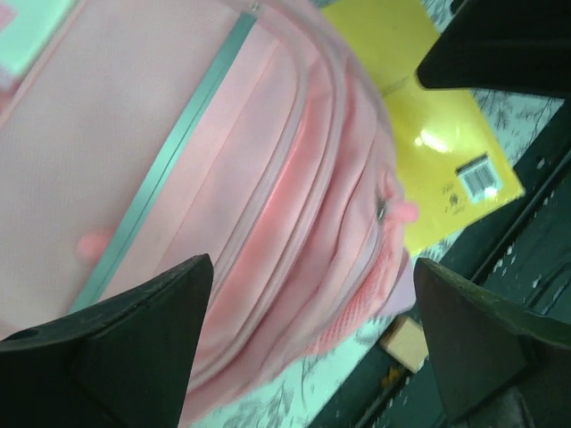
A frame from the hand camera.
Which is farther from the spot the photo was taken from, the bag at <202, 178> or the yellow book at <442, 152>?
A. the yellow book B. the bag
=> A
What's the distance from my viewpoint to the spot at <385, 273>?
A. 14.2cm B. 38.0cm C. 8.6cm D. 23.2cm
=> D
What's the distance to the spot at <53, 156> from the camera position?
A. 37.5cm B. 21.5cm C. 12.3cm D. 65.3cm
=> B
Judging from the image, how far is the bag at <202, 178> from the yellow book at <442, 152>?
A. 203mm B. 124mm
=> A
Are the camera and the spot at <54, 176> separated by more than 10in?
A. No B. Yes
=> A
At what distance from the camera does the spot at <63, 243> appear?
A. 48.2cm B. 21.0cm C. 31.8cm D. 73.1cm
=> B
